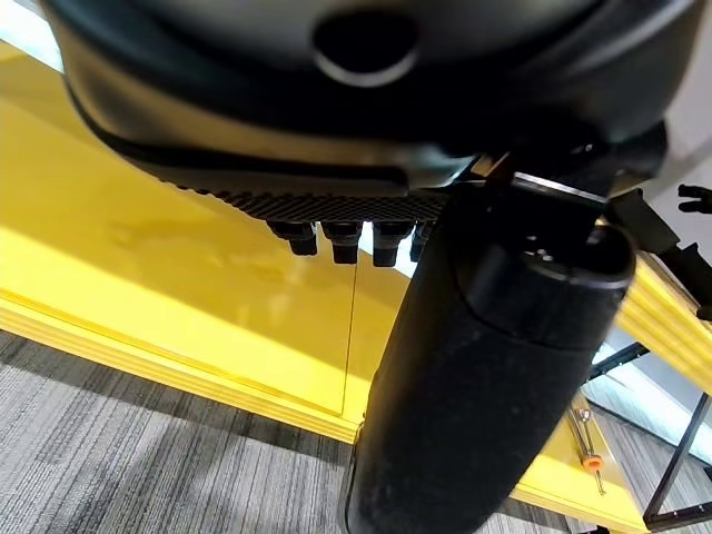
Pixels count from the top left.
Quick one: depth of pixel (234, 308) in cm? Reply in plain English.
=> The photo places pixel (234, 308) at a depth of 47.4 cm.
which of pixel (56, 507) and pixel (330, 181) does the camera see from farther away
Reply in plain English.
=> Between pixel (330, 181) and pixel (56, 507), the one that lies farther from the camera is pixel (56, 507).
Give me the depth of pixel (169, 26). Measure in cm. Reply in plain English.
=> Pixel (169, 26) appears at a camera distance of 4.2 cm.
camera to pixel (298, 280) distance pls
Measure in cm. Reply in plain English.
=> The range from the camera to pixel (298, 280) is 57.1 cm.
Compute the norm of the vector from pixel (56, 507) to pixel (279, 508). Measure in cm. Reply in plain English.
=> Pixel (56, 507) and pixel (279, 508) are 27.9 cm apart.
How far does pixel (79, 406) lie from the point of view of this shot in cm? Reply in plain English.
=> Pixel (79, 406) is at a depth of 46.1 cm.
